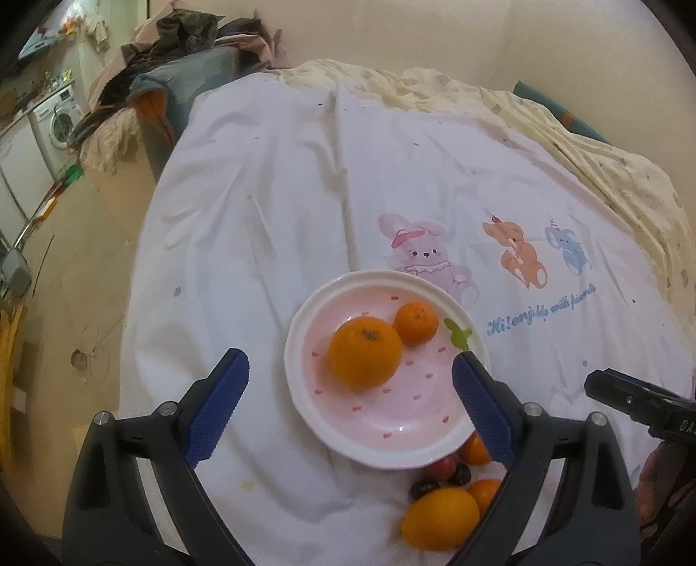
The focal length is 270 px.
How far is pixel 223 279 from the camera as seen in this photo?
0.247m

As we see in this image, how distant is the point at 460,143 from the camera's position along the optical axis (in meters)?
0.542

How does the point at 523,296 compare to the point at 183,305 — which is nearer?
the point at 183,305

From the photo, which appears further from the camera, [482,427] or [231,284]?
[231,284]

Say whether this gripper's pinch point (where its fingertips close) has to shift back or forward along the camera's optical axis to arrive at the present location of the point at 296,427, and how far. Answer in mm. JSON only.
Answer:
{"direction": "forward", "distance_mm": 60}

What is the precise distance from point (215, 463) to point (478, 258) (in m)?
0.373

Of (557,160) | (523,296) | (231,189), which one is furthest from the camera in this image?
(557,160)

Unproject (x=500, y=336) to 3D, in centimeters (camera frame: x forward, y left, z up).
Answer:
(27.2, -17.4, -6.6)

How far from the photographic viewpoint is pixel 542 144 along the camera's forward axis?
0.671 m

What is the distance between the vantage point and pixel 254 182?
0.347 meters

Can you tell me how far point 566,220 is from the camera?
433 millimetres

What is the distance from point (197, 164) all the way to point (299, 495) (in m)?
0.398

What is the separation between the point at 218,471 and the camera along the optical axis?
14.7cm

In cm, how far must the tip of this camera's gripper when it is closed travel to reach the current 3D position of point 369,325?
8.5

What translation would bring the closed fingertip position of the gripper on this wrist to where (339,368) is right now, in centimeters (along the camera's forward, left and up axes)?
(7.7, 0.8, -3.6)

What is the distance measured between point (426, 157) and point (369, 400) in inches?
17.36

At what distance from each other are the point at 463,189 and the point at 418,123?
291 millimetres

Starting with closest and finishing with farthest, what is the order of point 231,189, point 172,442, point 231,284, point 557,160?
point 172,442
point 231,284
point 231,189
point 557,160

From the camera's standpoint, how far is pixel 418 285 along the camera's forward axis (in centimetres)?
28.8

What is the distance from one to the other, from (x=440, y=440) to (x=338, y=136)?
0.439 metres

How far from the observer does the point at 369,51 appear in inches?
40.50

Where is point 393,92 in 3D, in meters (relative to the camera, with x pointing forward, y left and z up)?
(0.742, -0.146, 0.635)

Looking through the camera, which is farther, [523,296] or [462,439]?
[523,296]

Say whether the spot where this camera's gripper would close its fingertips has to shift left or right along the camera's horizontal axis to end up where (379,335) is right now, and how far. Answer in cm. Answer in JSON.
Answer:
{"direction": "right", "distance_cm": 2.4}

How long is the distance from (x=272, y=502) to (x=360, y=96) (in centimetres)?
84.5

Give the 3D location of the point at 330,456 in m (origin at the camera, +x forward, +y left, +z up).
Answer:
(0.183, 0.015, -0.143)

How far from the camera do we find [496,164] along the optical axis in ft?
1.667
